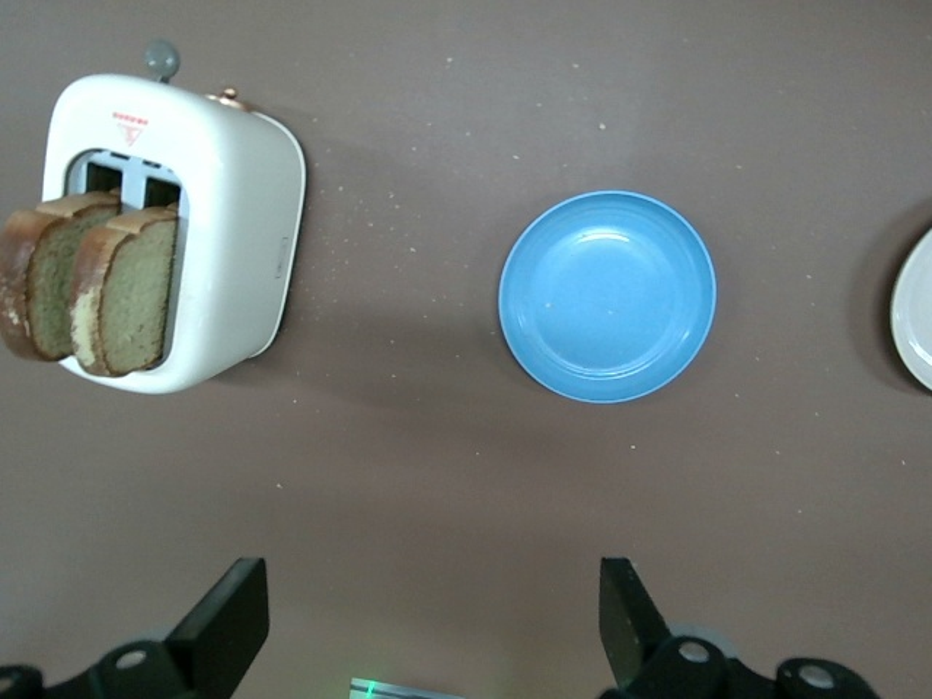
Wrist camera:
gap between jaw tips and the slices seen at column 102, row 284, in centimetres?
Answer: Approximately 28.3 centimeters.
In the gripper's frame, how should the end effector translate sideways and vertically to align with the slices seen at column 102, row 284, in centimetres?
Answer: Left 20.6 centimeters / up 8.9 centimeters.
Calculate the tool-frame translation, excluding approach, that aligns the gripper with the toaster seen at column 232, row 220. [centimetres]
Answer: Left 16.2 centimeters / up 13.8 centimeters.
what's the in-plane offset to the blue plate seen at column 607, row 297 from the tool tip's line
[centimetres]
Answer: Right 14.0 centimeters / up 8.5 centimeters.
